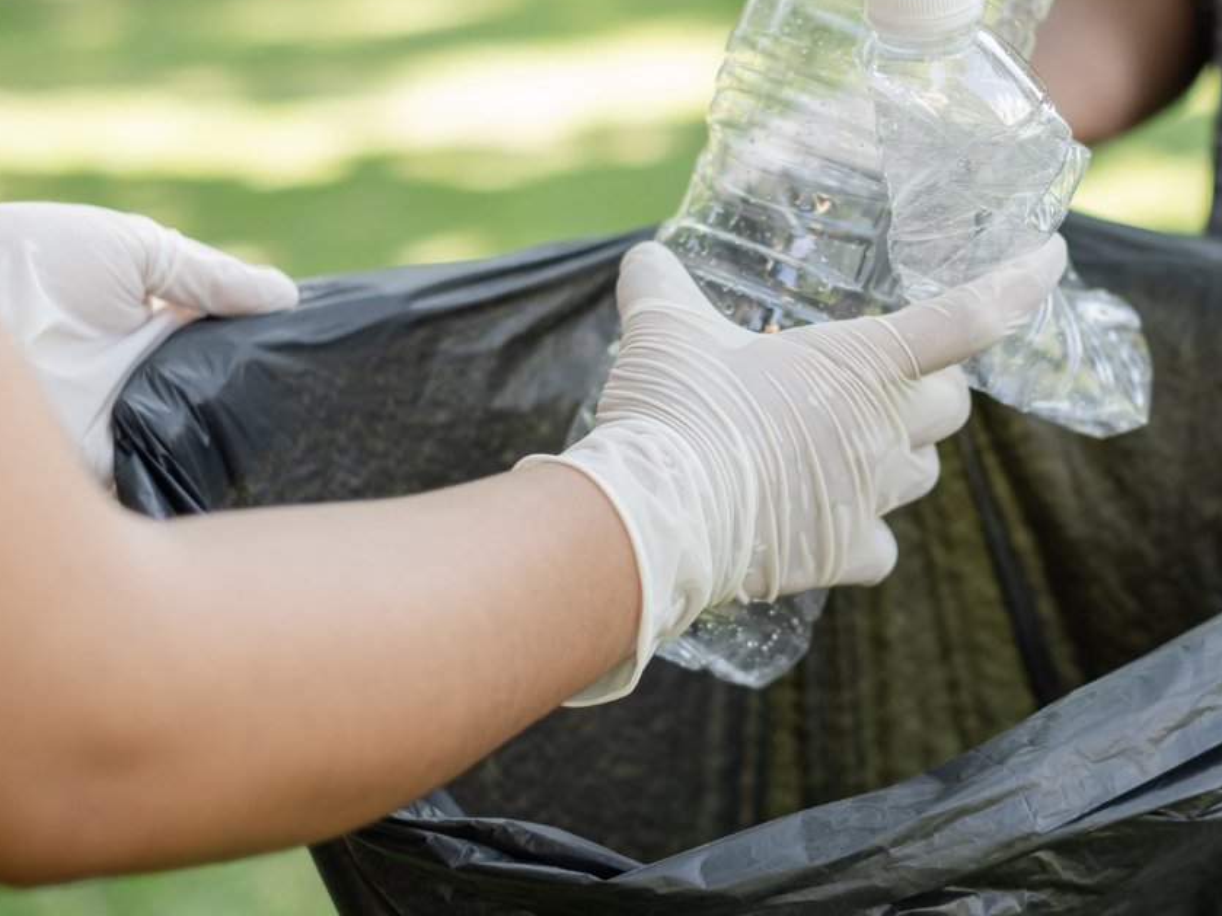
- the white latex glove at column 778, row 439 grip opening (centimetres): 10
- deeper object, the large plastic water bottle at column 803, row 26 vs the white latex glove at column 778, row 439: large plastic water bottle
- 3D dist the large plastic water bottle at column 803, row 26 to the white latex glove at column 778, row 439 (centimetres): 29
